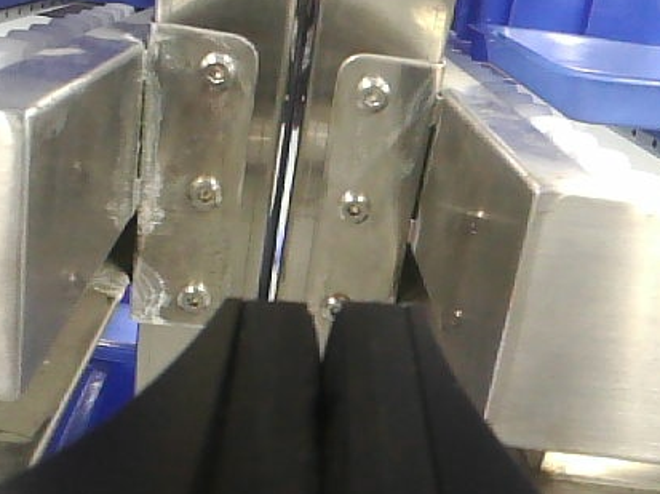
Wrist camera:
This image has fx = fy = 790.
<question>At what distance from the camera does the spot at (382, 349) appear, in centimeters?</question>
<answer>9.9</answer>
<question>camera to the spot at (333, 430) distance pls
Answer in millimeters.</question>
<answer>85</answer>
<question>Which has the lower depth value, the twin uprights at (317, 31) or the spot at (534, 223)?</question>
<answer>spot at (534, 223)</answer>
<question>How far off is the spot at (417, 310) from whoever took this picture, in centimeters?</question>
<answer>11.0</answer>
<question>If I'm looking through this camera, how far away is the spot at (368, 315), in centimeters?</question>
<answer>10.7</answer>
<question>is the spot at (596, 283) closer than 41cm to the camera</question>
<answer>yes</answer>
